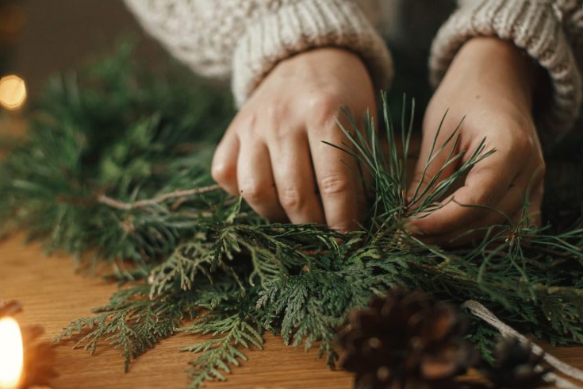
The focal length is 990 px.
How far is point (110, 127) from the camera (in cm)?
76.6
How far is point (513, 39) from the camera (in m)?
0.586
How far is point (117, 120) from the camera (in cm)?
77.1
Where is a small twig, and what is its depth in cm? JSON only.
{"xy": [157, 198], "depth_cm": 59.8}
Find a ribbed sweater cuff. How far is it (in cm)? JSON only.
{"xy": [304, 37], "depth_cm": 59.0}
